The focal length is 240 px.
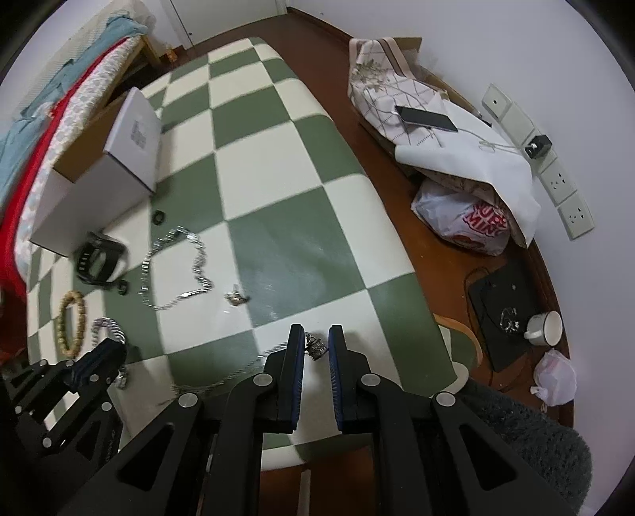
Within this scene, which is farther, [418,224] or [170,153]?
[418,224]

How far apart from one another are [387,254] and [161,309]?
6.49 inches

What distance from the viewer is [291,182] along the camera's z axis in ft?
0.556

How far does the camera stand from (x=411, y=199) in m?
0.624

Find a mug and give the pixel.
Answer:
(544,327)

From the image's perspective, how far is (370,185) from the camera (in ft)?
0.547

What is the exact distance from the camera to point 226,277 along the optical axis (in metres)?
0.156

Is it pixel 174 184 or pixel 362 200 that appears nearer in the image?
pixel 362 200

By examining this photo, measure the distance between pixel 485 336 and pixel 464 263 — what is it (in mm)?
200

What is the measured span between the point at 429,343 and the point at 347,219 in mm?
95

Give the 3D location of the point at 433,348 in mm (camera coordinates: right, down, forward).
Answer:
(72, 48, 132)

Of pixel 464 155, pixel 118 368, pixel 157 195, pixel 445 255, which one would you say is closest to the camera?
pixel 118 368

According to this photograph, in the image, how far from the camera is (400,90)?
50.3cm

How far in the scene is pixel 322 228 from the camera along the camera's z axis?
15.8cm

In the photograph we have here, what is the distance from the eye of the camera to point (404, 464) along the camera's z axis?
40 mm

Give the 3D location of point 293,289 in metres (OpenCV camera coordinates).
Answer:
(-0.014, 0.012, 0.149)

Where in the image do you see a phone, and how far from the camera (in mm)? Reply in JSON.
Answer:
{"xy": [427, 117], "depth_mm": 461}

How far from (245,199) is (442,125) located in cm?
54.1

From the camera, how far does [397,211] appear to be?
61.9 centimetres
